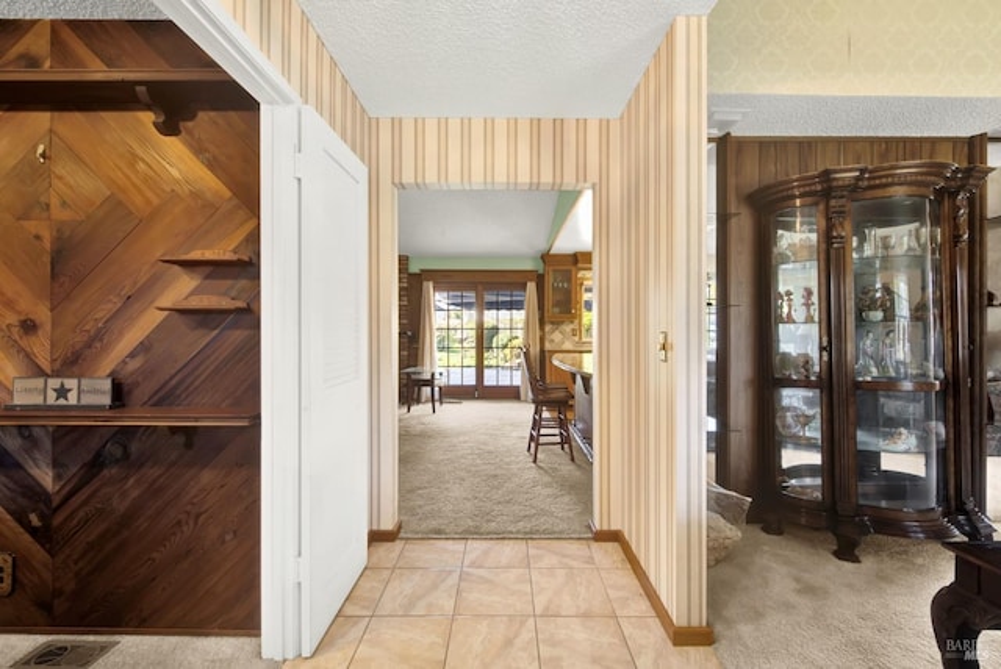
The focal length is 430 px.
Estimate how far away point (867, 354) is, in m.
2.482
